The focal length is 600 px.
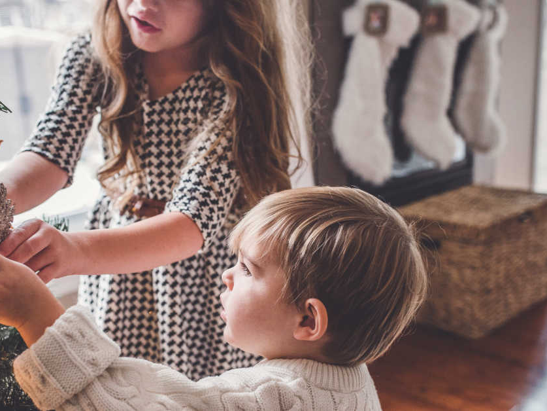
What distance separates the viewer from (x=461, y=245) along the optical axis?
7.02 feet

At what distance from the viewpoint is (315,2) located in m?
1.93

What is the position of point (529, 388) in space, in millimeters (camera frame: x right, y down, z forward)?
(769, 551, 1853)

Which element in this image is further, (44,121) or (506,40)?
(506,40)

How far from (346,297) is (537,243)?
1.99m

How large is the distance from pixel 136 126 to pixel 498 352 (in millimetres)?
1605

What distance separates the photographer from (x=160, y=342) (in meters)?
0.99

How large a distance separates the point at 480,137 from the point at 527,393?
49.2 inches

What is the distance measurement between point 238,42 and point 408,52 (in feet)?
5.46

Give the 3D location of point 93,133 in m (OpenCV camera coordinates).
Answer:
(-0.46, -0.18, 1.51)

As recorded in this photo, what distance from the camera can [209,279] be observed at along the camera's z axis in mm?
1011

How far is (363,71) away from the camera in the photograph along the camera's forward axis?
2.09 meters

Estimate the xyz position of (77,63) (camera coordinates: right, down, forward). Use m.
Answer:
(-0.32, -0.23, 0.97)

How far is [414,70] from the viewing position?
243 cm

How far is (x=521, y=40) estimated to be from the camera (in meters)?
3.28

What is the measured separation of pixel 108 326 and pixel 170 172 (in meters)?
0.28

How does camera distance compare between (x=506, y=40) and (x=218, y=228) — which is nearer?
(x=218, y=228)

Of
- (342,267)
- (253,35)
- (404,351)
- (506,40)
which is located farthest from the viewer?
(506,40)

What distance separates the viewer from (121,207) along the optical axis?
99cm

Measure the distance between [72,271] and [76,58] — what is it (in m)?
0.45

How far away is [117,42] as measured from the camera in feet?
3.15

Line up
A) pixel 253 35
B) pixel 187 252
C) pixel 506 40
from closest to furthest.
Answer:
pixel 187 252, pixel 253 35, pixel 506 40
